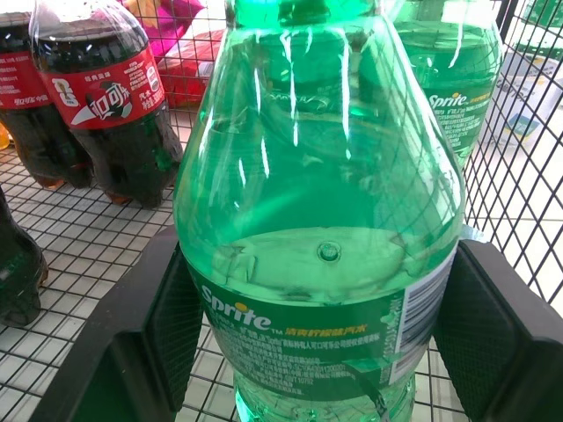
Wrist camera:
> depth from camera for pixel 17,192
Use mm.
315
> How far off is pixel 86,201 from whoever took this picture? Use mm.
296
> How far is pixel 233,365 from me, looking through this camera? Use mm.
77
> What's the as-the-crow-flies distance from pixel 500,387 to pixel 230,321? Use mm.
50
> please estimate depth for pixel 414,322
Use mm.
64
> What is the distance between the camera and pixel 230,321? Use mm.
63
